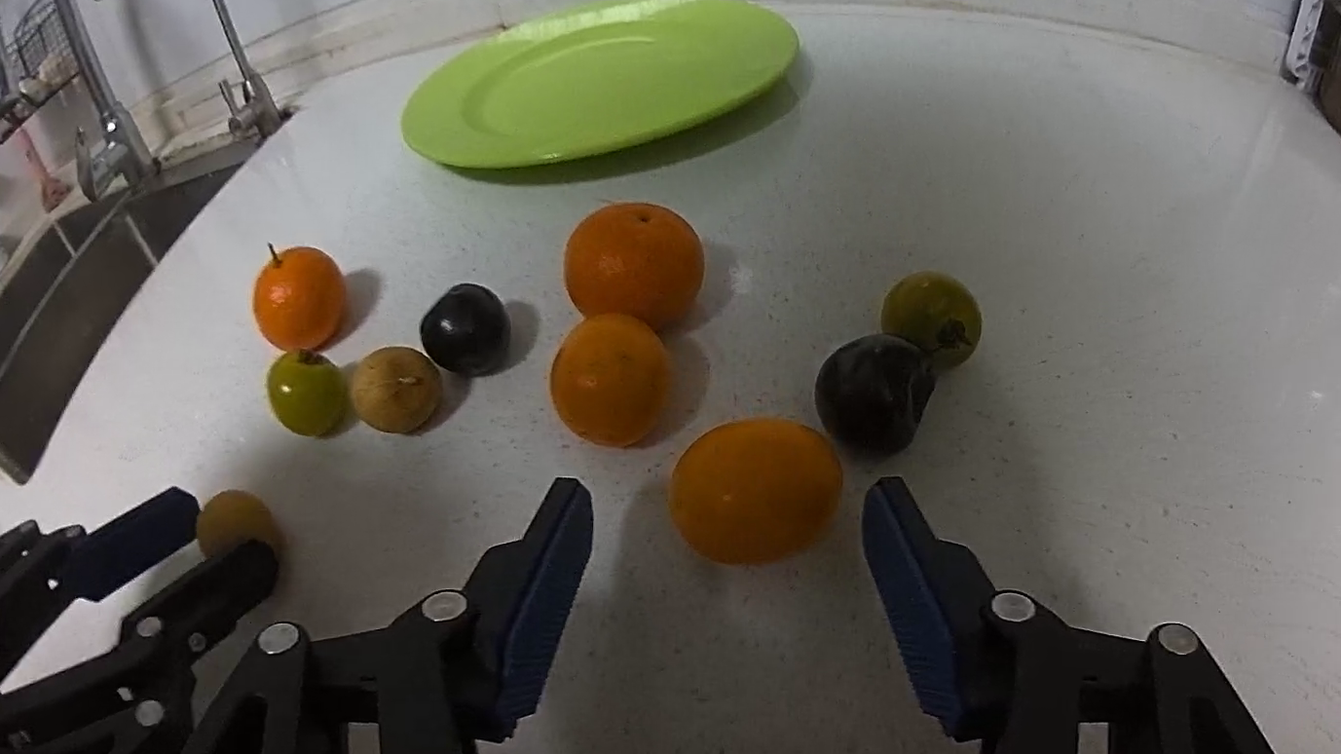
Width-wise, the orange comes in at 37 mm.
